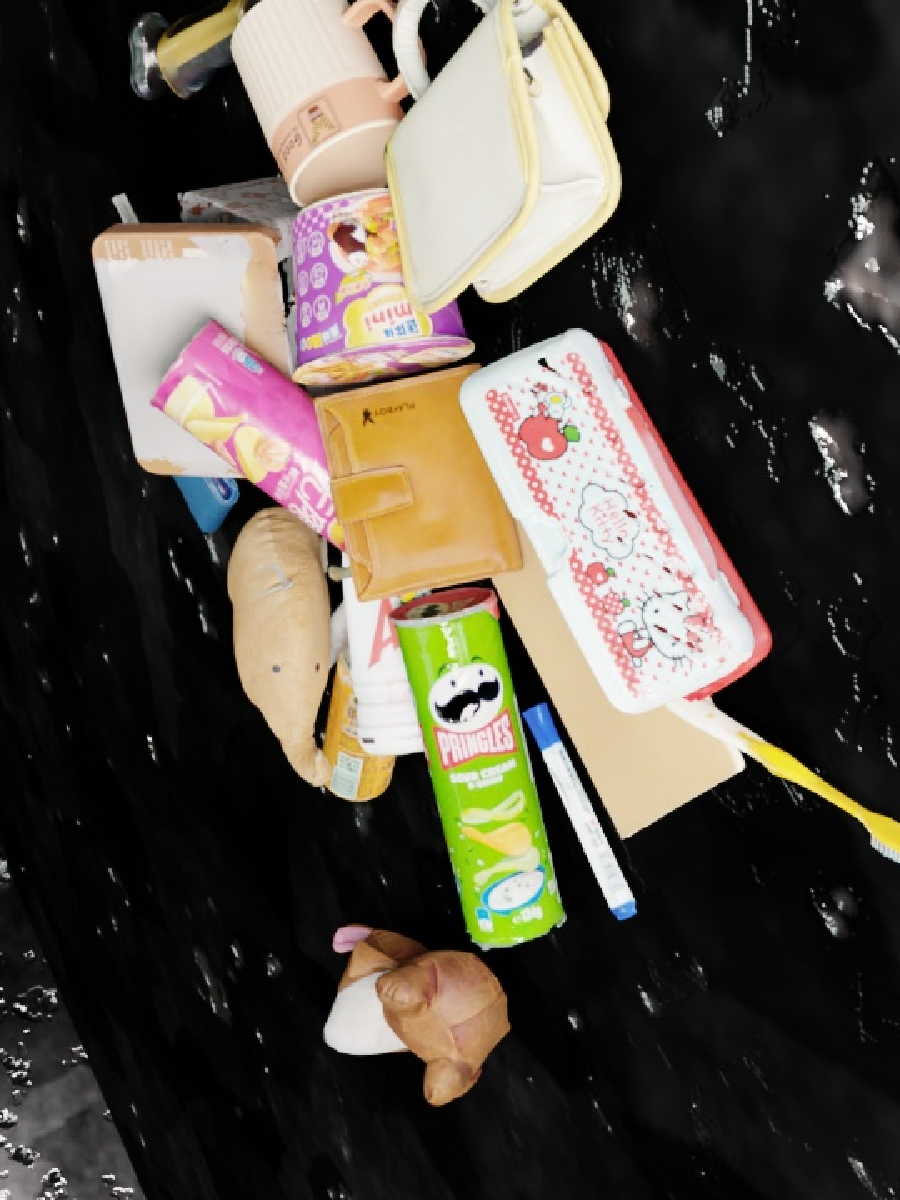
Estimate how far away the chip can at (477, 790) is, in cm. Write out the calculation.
Edges: (441, 590), (525, 943)
True span across the line of sight ≈ 24.3 cm
Span in pixels = √((525 - 441)² + (943 - 590)²) = 363 px
Focal length ≈ 1530 px
Distance = focal length × true span / span in pixels = 1530 × 24.3 / 363 = 102.4 cm
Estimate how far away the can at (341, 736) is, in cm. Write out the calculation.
Edges: (344, 656), (359, 802)
True span across the line of sight ≈ 11.3 cm
Span in pixels = √((359 - 344)² + (802 - 656)²) = 147 px
Distance = focal length × true span / span in pixels = 1530 × 11.3 / 147 = 117.6 cm
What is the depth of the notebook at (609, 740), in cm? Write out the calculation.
Edges: (516, 526), (746, 764)
True span across the line of sight ≈ 19.8 cm
Span in pixels = √((746 - 516)² + (764 - 526)²) = 331 px
Distance = focal length × true span / span in pixels = 1530 × 19.8 / 331 = 91.5 cm
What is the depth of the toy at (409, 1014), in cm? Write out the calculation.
Edges: (333, 936), (504, 1036)
True span across the line of sight ≈ 15.9 cm
Span in pixels = √((504 - 333)² + (1036 - 936)²) = 198 px
Distance = focal length × true span / span in pixels = 1530 × 15.9 / 198 = 122.9 cm
